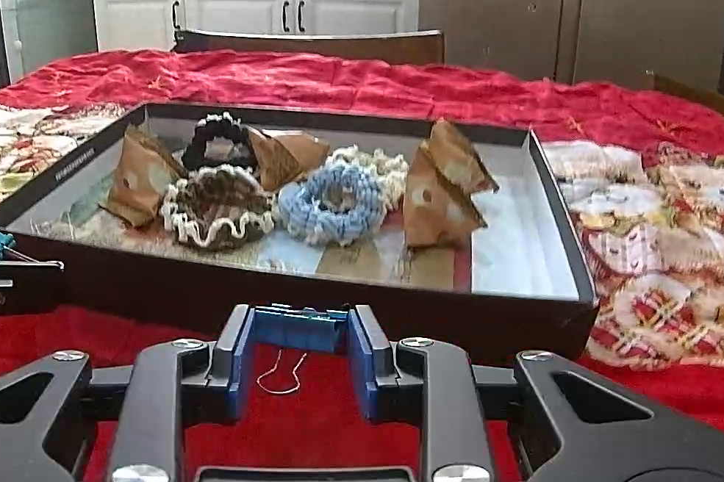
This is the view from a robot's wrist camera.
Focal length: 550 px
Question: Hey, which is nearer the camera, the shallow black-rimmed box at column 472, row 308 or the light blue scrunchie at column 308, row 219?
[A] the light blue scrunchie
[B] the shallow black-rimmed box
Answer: [B]

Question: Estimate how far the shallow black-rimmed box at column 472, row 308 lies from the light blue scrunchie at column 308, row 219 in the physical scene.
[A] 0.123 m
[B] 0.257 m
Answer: [A]

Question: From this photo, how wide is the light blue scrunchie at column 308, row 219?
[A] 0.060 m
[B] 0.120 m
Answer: [A]

